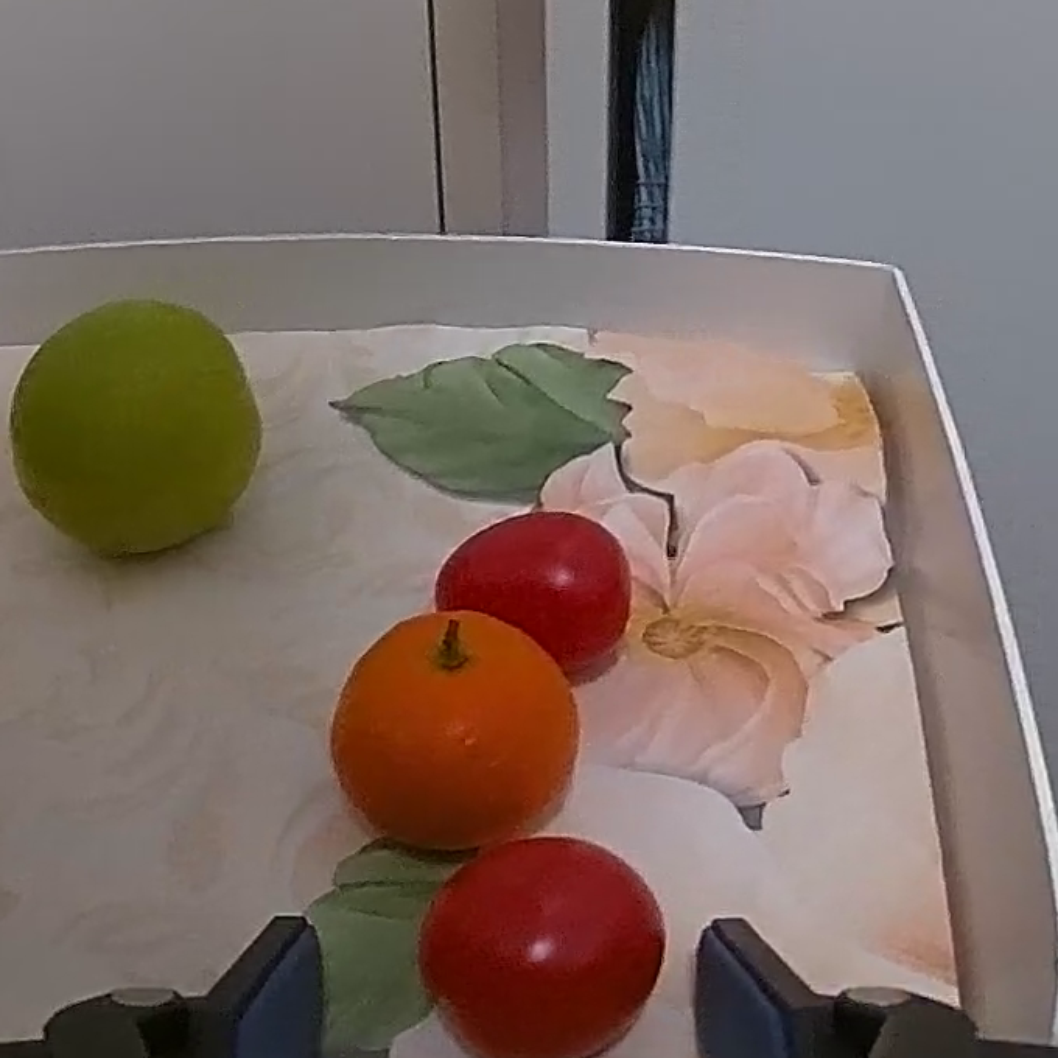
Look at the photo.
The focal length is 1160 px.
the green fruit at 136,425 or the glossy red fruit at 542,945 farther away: The green fruit.
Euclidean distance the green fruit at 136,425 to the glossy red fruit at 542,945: 5 in.
